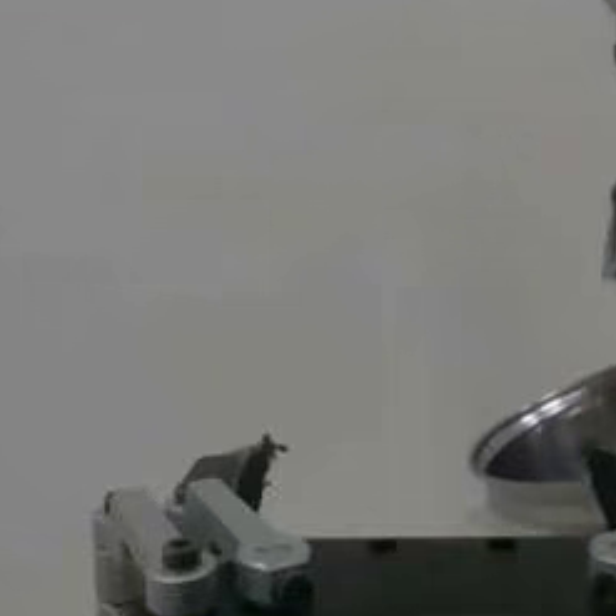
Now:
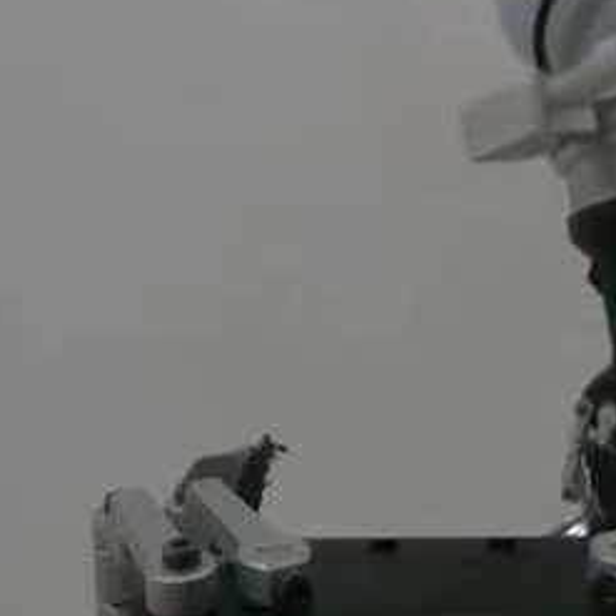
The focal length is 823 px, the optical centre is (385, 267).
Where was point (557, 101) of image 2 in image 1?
moved
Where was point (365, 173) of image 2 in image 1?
[331, 84]
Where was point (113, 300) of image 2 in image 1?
[83, 206]
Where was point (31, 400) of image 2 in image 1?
[4, 302]
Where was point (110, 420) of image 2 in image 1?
[83, 322]
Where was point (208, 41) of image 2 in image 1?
out of view
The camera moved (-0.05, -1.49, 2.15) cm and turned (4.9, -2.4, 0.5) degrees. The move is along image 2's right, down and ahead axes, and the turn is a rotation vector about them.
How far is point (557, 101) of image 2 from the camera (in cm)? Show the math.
In image 1: it moved, so can't triangulate
Depth ≈ 33.7 cm
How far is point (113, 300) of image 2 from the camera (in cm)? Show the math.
In image 1: (83, 206)
Lens distortion: small
Without the rotation = (83, 206) rotated by (-4.9, 2.4, -0.5) degrees = (122, 279)
Shift in y = 279 - 300 = -21 px
Pixels from centre = 279 - 267 = 12 px
Depth = (focal length * move down - pixels from centre * move ahead) / shift = (823 * (-1.49) - 12 * 2.15) / (-21) = (-1226.27 - 25.8) / (-21) = -1252.07 / (-21) = 59.6 cm
